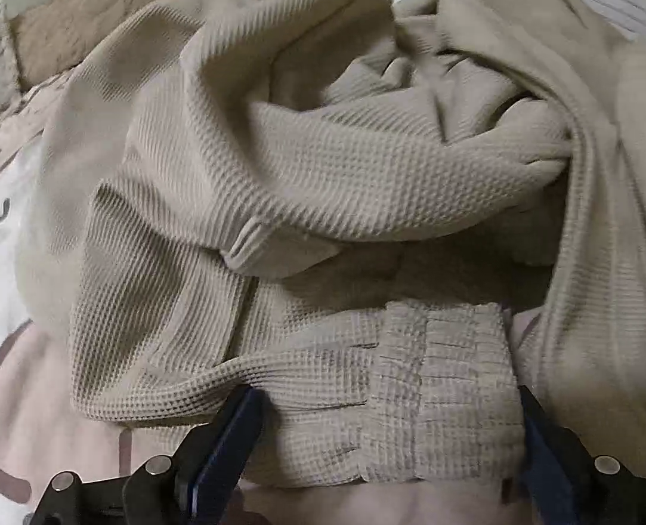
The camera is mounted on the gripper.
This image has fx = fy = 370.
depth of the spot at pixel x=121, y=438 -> around 13 centimetres
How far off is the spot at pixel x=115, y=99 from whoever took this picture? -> around 20 centimetres
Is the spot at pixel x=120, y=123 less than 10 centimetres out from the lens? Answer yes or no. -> no
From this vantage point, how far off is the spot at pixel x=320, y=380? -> around 10 centimetres
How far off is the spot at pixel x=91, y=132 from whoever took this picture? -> around 20 centimetres
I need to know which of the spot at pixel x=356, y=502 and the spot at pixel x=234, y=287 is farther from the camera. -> the spot at pixel x=234, y=287
